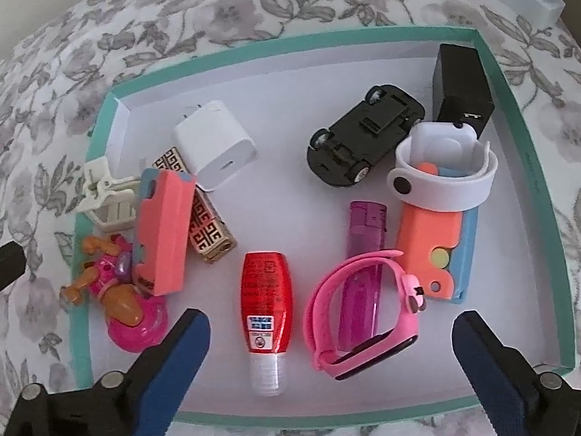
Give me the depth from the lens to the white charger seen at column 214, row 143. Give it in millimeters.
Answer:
179 mm
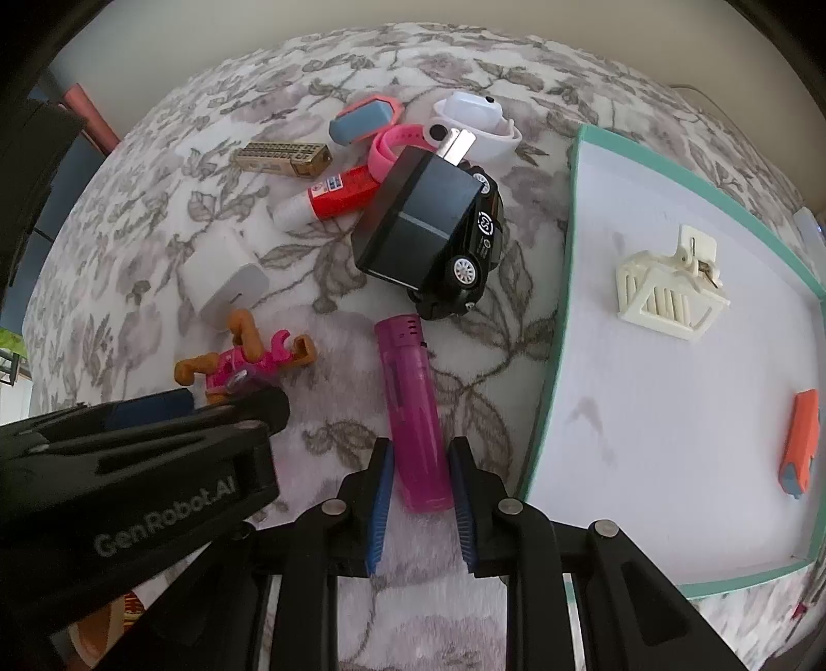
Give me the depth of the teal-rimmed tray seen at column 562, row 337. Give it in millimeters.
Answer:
103 mm
